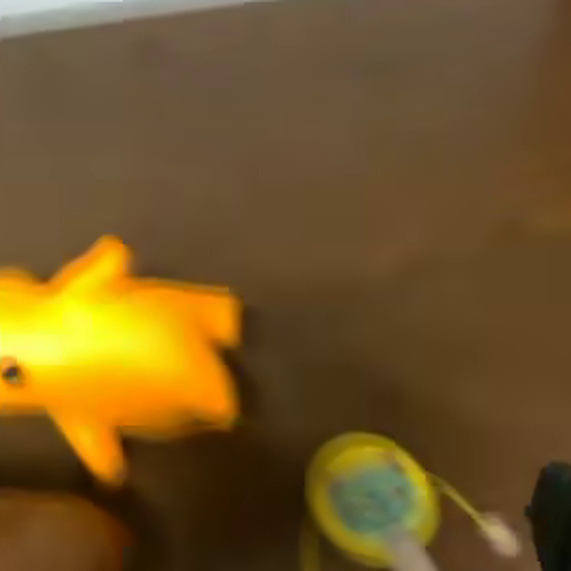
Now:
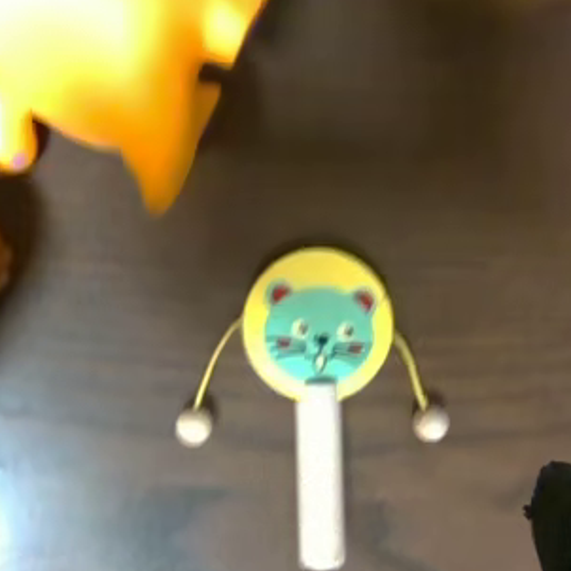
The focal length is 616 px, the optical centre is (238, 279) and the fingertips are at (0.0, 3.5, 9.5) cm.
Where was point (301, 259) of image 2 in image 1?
[338, 453]
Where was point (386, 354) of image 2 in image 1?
[435, 499]
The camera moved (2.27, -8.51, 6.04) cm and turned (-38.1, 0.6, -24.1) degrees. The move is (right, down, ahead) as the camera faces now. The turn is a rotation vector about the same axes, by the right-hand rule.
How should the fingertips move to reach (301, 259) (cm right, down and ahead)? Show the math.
Match in image 1: (338, 453)
Lens distortion: small
Corrected for the turn = (338, 453) rotated by (38.1, -0.6, 24.1) degrees = (341, 66)
Disparity in y = 66 - 259 = -193 px
Pixels from centre = 66 - 279 = -213 px
Depth = (focal length * move down - pixels from centre * move ahead) / disparity = (616 * (-8.51) - (-213) * 6.04) / (-193) = (-5242.16 - (-1286.52)) / (-193) = -3955.64 / (-193) = 20.5 cm
Right of the camera = (x - centre x) * depth / focal length = (301 - 238) * 20.5 / 616 = 2.1 cm
Down from the camera = (y - centre y) * depth / focal length = (259 - 279) * 20.5 / 616 = -0.7 cm
From the fingertips = (right, down, depth) - fingertips = (2.1, -0.7, 20.5) - (0.0, 3.5, 9.5) = (2.1, -4.2, 11.0) cm
Would the fingertips close on that exact spot? no
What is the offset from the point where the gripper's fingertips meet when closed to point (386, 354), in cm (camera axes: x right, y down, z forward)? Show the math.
Match in image 1: (435, 499)
Lens distortion: small
Corrected for the turn = (435, 499) rotated by (38.1, -0.6, 24.1) degrees = (402, 145)
Disparity in y = 145 - 354 = -209 px
Pixels from centre = 145 - 279 = -134 px
Depth = (focal length * move down - pixels from centre * move ahead) / disparity = (616 * (-8.51) - (-134) * 6.04) / (-209) = (-5242.16 - (-809.36)) / (-209) = -4432.8 / (-209) = 21.2 cm
Right of the camera = (x - centre x) * depth / focal length = (386 - 238) * 21.2 / 616 = 5.1 cm
Down from the camera = (y - centre y) * depth / focal length = (354 - 279) * 21.2 / 616 = 2.6 cm
From the fingertips = (right, down, depth) - fingertips = (5.1, 2.6, 21.2) - (0.0, 3.5, 9.5) = (5.1, -0.9, 11.7) cm
Would the fingertips close on that exact spot? no
